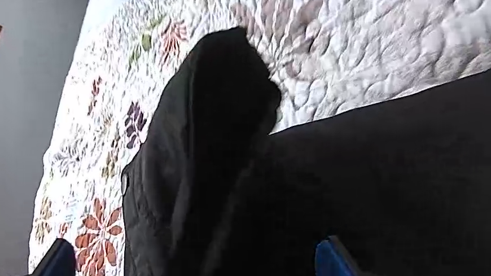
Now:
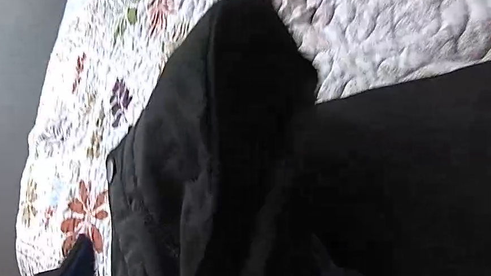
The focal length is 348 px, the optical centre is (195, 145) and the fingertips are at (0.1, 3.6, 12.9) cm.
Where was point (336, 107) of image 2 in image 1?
[322, 128]
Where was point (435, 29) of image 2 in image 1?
[416, 55]
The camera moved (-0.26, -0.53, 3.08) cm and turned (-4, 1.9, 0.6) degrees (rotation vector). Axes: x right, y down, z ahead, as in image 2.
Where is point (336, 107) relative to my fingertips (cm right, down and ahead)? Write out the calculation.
In image 1: (322, 128)
Lens distortion: too large to triangulate
Depth ~ 13.9 cm
Right of the camera ~ 6.0 cm
Down from the camera ~ -1.6 cm
From the fingertips = (right, down, depth) - fingertips = (6.0, -1.6, 13.9) - (0.1, 3.6, 12.9) = (5.9, -5.2, 1.0) cm
Is that point where the fingertips would close? no
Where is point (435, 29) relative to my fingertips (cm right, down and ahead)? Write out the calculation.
In image 1: (416, 55)
Lens distortion: too large to triangulate
Depth ~ 16.2 cm
Right of the camera ~ 14.4 cm
Down from the camera ~ -6.9 cm
From the fingertips = (right, down, depth) - fingertips = (14.4, -6.9, 16.2) - (0.1, 3.6, 12.9) = (14.3, -10.5, 3.3) cm
Is that point where the fingertips would close? no
